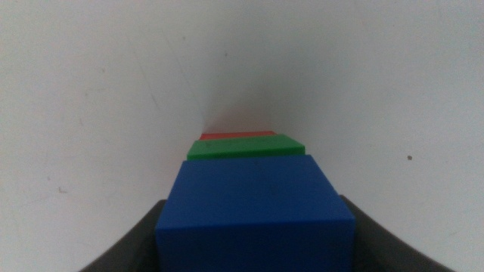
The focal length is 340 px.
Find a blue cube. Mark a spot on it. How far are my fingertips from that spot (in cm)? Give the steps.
Where the fingertips would meet: at (253, 225), depth ≈ 11.9 cm
Blue cube: at (255, 216), depth ≈ 9.8 cm
Ahead = object depth - fingertip depth = 9.8 - 11.9 = -2.1 cm
Right of the fingertips ≈ 0.0 cm
Down from the fingertips ≈ -0.8 cm
Total distance = sqrt(ahead^2 + right^2 + down^2) = sqrt((-2.1)^2 + 0.0^2 + (-0.8)^2) = 2.2 cm
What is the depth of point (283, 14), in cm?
23.2
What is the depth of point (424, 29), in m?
0.240
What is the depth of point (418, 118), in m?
0.246
